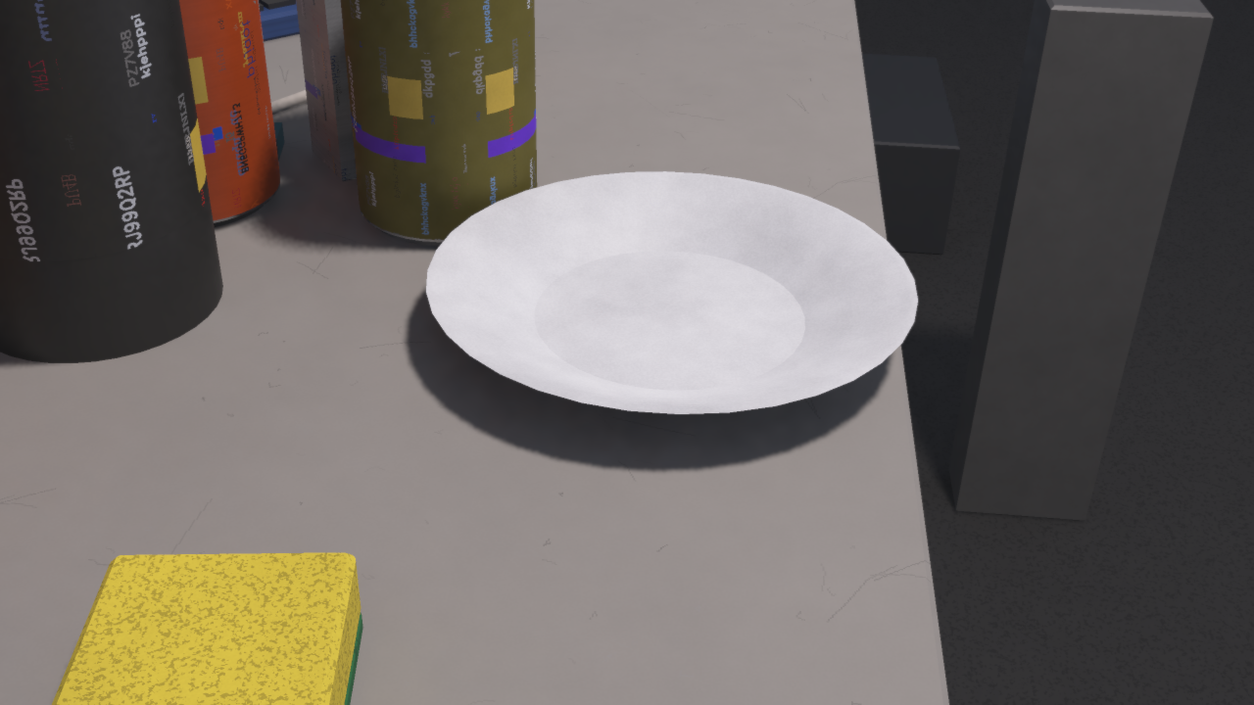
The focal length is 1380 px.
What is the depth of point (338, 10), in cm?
56.3
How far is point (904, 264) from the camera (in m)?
0.51
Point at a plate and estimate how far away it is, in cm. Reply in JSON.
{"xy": [671, 293], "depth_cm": 51.8}
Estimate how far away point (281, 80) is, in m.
0.70
